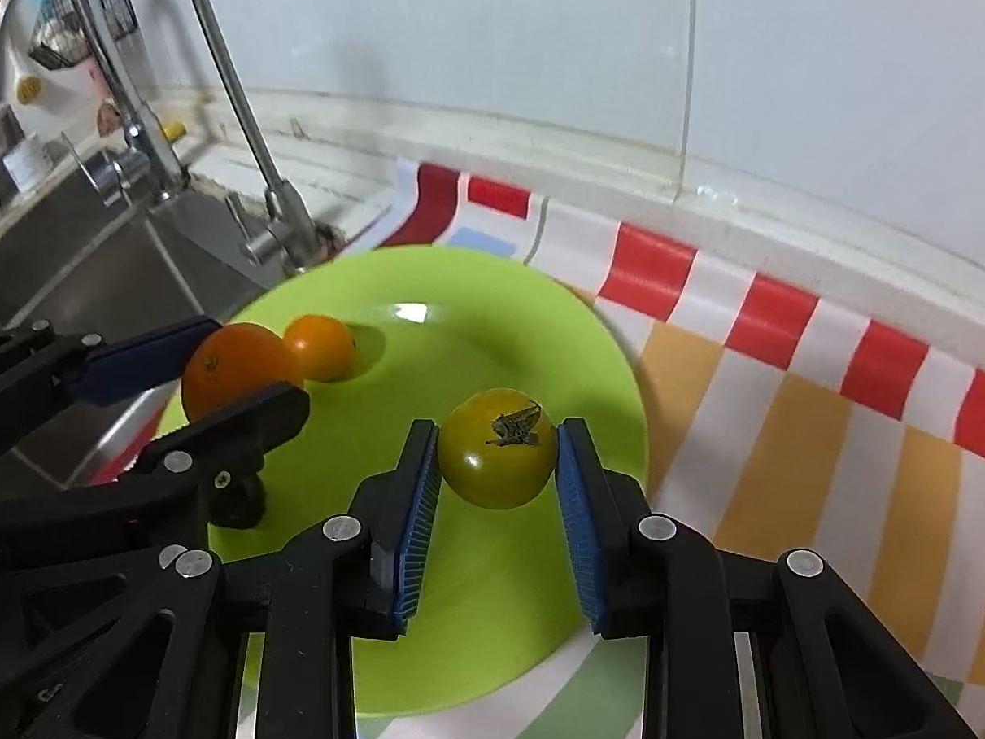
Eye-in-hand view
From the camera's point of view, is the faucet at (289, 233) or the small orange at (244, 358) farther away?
The faucet.
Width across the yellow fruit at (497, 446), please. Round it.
About 0.03 metres.
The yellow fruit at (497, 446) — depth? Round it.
About 0.11 metres.
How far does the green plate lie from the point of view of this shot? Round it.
About 0.24 metres.
